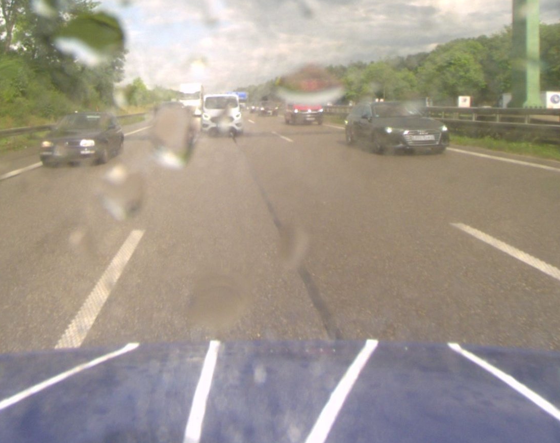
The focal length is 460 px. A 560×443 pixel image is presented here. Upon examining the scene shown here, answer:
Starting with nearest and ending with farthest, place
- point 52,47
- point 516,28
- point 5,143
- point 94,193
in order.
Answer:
point 94,193, point 516,28, point 5,143, point 52,47

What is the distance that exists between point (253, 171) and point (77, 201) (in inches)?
173

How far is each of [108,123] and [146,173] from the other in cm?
281

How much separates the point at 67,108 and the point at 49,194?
91.2 ft

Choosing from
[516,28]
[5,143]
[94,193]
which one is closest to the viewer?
[94,193]

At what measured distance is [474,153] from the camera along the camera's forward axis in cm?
1363

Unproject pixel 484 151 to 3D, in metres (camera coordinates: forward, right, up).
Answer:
(14.11, 5.70, 2.10)

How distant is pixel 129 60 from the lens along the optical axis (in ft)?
171

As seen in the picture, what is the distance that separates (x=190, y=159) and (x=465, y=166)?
7235mm

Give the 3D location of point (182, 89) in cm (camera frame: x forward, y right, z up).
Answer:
(5209, -1166, 1533)

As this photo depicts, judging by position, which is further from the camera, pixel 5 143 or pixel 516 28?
pixel 5 143

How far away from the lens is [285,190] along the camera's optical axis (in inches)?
348

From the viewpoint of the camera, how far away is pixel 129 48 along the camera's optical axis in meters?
52.8

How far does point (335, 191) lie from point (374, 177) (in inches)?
69.4

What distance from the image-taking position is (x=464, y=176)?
395 inches

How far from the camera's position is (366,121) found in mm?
14124

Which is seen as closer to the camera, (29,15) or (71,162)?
(71,162)

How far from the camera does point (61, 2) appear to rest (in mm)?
29858

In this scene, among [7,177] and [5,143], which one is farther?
[5,143]

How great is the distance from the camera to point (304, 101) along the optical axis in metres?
30.7

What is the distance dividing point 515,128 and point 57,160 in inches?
484

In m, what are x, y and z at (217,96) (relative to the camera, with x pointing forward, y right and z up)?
(21.37, -3.09, 5.86)

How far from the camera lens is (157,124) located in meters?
29.8
